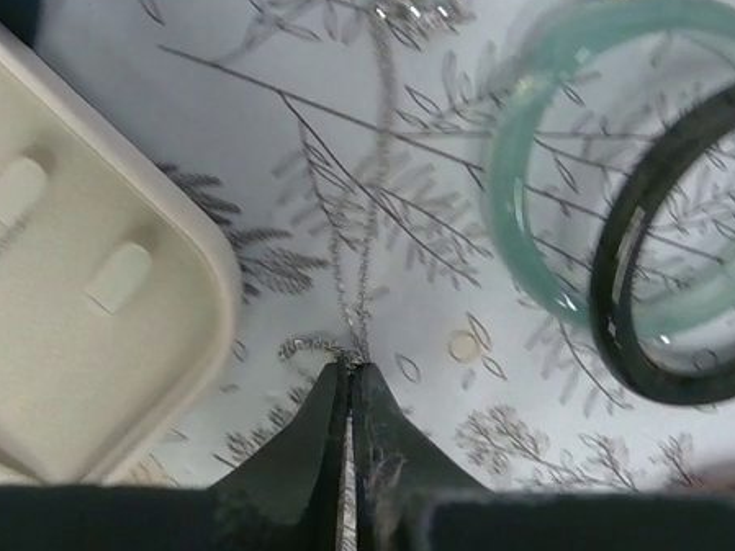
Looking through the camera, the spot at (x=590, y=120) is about 0.143 meters away.
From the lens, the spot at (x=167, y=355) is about 0.147 meters away.
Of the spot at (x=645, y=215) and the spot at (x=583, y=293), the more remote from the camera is the spot at (x=583, y=293).
